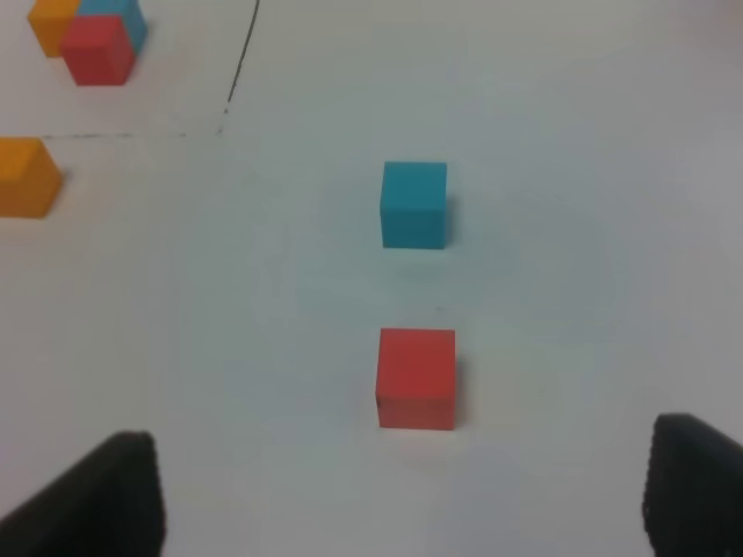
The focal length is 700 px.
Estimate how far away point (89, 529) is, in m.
0.10
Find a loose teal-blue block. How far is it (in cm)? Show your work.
Location: (415, 205)
Opposite edges: (413, 163), (413, 248)
Size in pixels = 248 − 163 = 85 px
Actual size ≈ 5.5 cm
Distance from the camera = focal length × actual size ÷ size in pixels = 700 × 5.5 ÷ 85 = 45.3 cm
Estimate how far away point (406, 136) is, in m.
0.53
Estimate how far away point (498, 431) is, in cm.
37.5
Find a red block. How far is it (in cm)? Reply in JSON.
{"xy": [417, 376], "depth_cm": 35.7}
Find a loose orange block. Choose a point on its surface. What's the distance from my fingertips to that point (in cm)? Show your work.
Where the fingertips would meet: pixel (396, 462), depth ≈ 12.0 cm
Loose orange block: pixel (23, 176), depth ≈ 47.2 cm
Ahead = object depth − fingertip depth = 47.2 − 12.0 = 35.2 cm
Right of the fingertips ≈ -23.5 cm
Down from the fingertips ≈ -10.2 cm
Distance = √(ahead² + right² + down²) = √(35.2² + (-23.5)² + (-10.2)²) = 43.5 cm
